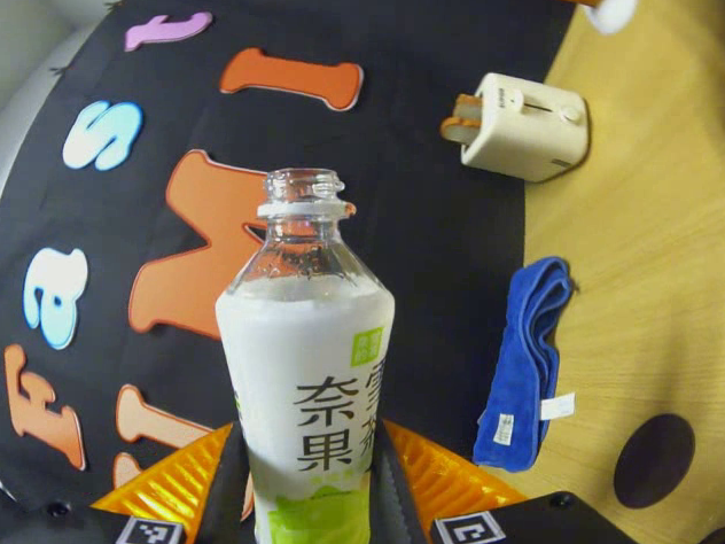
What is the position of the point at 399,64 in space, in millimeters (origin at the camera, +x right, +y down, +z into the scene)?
(83, -417, 560)

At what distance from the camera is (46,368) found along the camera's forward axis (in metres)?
0.535

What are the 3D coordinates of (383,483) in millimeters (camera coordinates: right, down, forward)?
(10, 79, 103)

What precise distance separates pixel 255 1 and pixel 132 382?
3.021ft

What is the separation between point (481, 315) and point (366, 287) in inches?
21.17

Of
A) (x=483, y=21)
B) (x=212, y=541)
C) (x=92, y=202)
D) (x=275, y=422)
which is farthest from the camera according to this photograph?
(x=92, y=202)

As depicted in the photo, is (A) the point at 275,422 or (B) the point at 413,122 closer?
(A) the point at 275,422

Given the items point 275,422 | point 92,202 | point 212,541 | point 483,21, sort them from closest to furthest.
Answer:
point 212,541 → point 275,422 → point 483,21 → point 92,202

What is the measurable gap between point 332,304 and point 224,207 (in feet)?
1.824

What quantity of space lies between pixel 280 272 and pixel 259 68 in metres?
0.707

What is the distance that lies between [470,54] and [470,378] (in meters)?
0.625

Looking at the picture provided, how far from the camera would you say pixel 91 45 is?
2.178 feet

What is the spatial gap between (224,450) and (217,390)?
469 mm

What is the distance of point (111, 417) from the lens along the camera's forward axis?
50.7 centimetres

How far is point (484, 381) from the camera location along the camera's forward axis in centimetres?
57.0

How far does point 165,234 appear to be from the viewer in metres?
0.576

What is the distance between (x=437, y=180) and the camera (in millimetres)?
634

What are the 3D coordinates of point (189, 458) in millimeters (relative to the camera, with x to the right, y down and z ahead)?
(-54, 71, 97)

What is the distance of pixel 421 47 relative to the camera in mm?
532

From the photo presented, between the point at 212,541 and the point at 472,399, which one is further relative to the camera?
the point at 472,399

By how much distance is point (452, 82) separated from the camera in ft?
1.812

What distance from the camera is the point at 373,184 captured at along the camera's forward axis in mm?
624

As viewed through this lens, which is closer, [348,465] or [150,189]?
[348,465]
